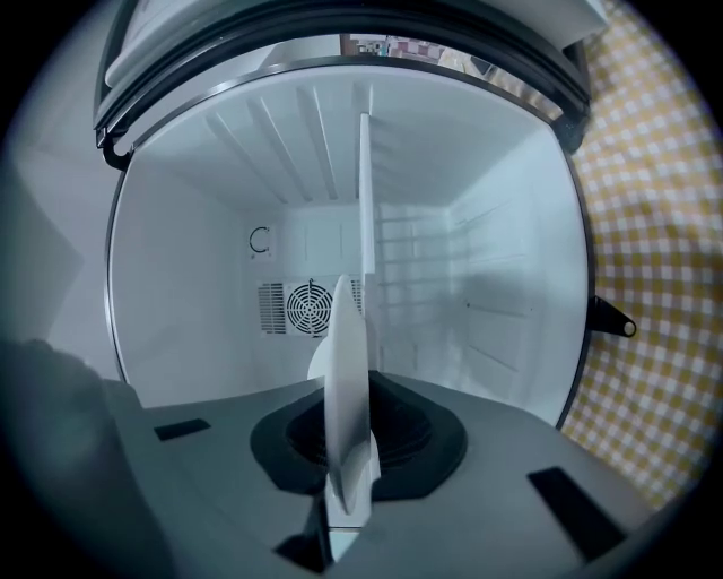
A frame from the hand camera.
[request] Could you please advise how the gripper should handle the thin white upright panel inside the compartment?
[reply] Grip it gently by its edge and keep it upright so it doesn't scrape the compartment walls.
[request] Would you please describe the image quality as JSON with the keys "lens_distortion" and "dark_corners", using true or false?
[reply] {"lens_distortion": true, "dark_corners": true}
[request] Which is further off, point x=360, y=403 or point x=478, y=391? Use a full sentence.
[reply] Looking at point x=360, y=403 and point x=478, y=391, the one further back is point x=478, y=391.
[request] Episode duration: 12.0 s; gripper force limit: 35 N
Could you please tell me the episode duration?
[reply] 12.0 s
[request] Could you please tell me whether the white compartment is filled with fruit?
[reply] No, it isn't.
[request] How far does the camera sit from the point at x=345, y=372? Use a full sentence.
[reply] The image puts the point at x=345, y=372 at a depth of 8.1 cm.
